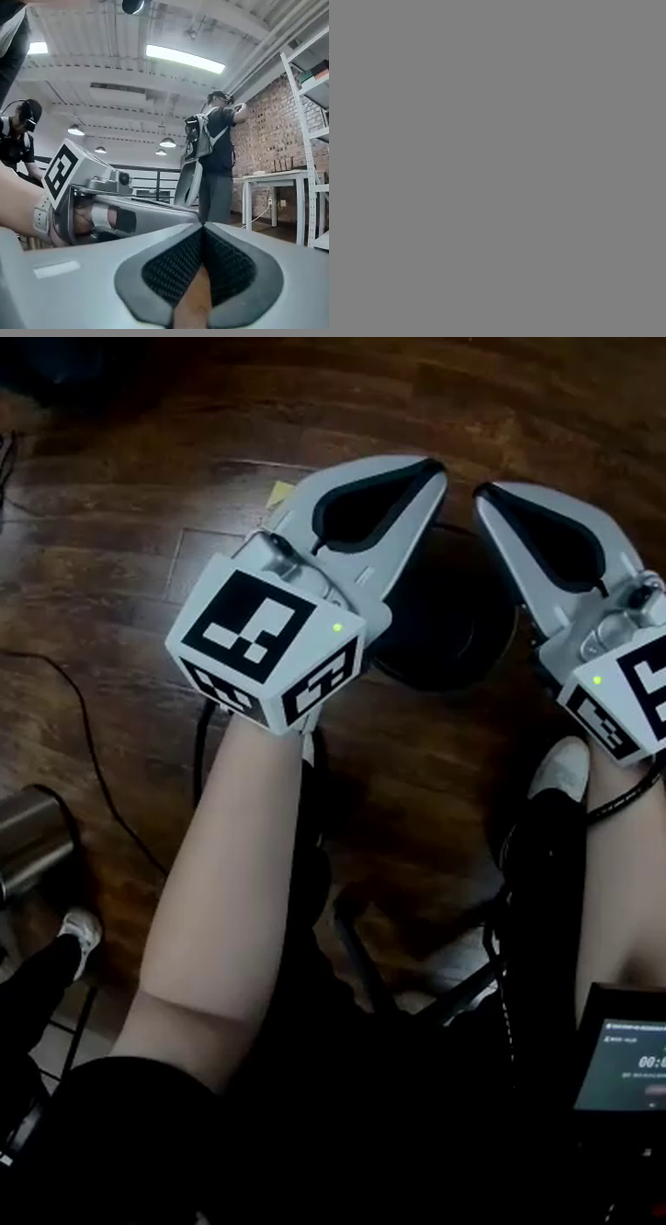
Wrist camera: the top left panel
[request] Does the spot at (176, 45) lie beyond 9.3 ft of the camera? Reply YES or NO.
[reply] NO
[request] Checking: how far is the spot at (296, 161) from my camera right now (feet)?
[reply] Around 4.2 ft
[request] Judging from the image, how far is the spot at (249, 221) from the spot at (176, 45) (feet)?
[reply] Around 9.6 ft
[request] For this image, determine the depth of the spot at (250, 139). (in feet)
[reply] Around 7.3 ft
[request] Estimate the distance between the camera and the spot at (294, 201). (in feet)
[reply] Around 4.0 ft
